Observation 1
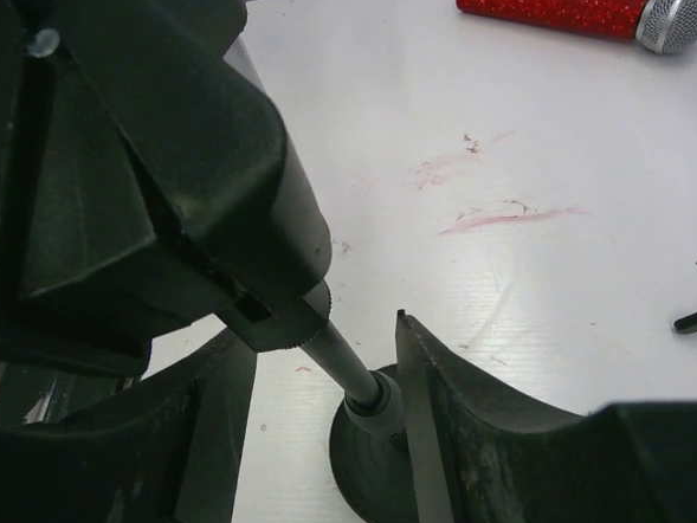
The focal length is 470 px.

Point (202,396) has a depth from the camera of 90 millimeters.
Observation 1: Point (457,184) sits 407 millimeters from the camera.
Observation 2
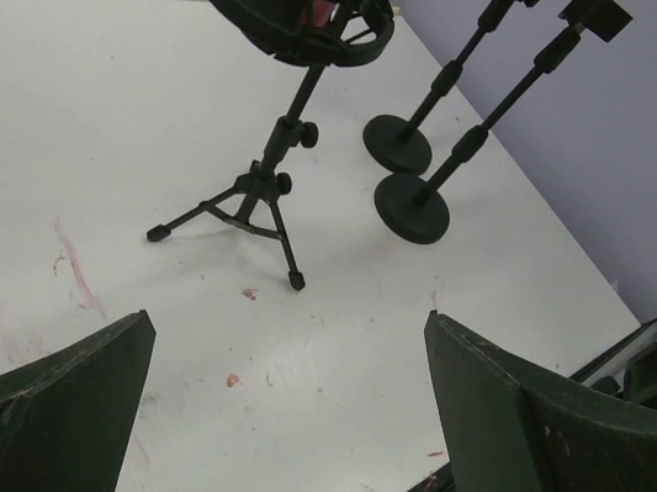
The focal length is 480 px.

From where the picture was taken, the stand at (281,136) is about 392 millimeters away.
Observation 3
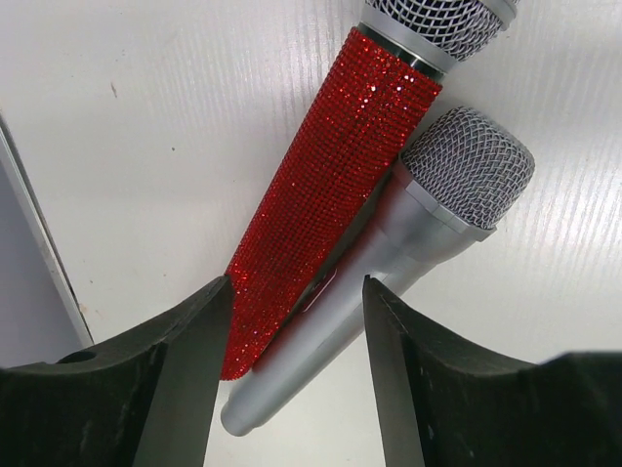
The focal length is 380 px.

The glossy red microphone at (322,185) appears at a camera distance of 146 millimeters.
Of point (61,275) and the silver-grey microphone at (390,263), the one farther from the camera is point (61,275).
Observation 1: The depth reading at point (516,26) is 486 millimeters.
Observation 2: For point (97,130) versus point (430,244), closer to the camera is point (97,130).
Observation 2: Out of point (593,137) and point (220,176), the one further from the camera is point (593,137).
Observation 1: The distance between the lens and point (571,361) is 314 millimeters.
